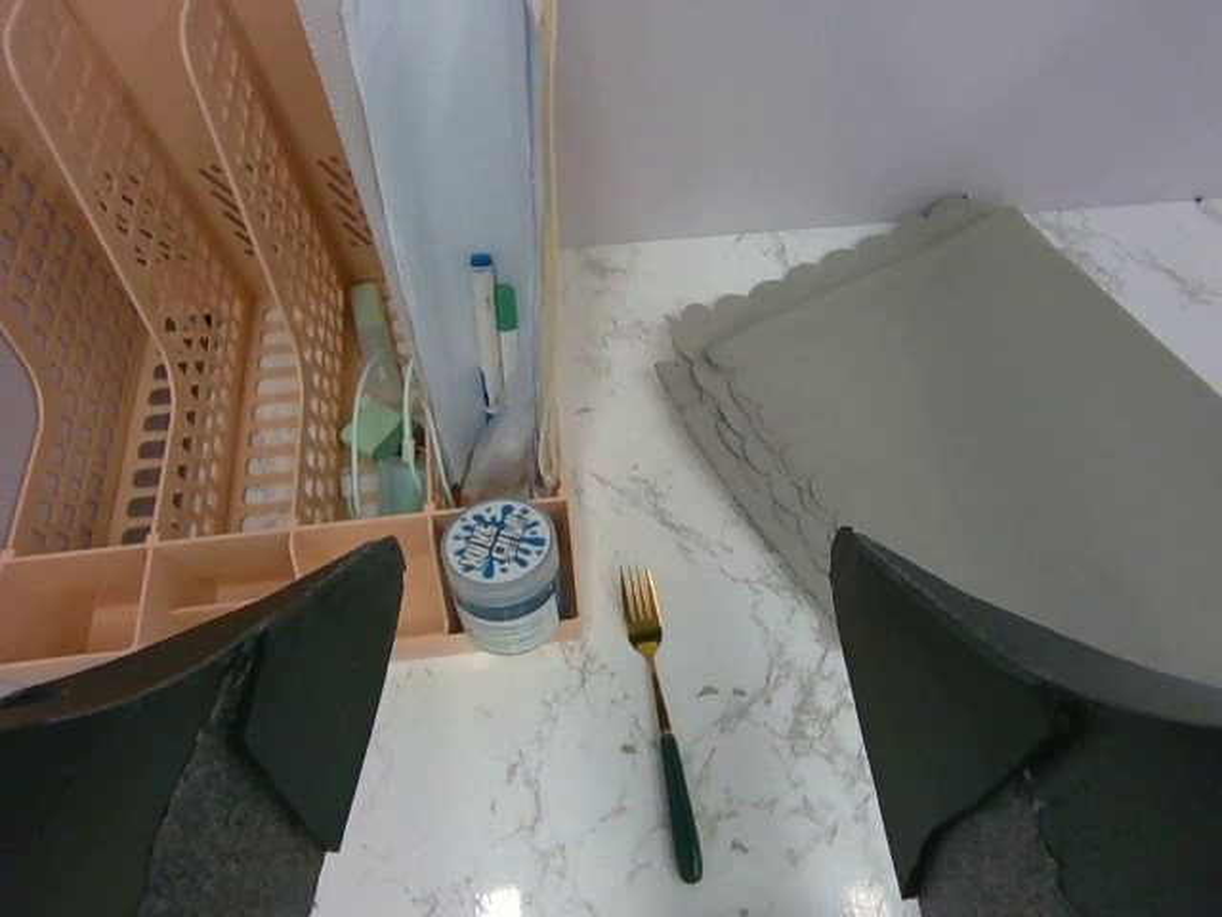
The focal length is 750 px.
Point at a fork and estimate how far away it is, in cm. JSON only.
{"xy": [638, 591], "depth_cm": 51.2}
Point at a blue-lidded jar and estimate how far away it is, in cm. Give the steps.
Position in the image: (499, 549)
Edges: (496, 500), (509, 655)
Apparent size = √((509 − 496)² + (655 − 500)²) = 156 px
Actual size ≈ 9.0 cm
Depth = focal length × actual size ÷ apparent size = 750 × 9.0 ÷ 156 = 43.3 cm
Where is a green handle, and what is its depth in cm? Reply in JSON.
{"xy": [684, 835], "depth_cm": 43.4}
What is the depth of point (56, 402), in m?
0.476
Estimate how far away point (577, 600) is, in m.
0.465
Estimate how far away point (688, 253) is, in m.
0.664
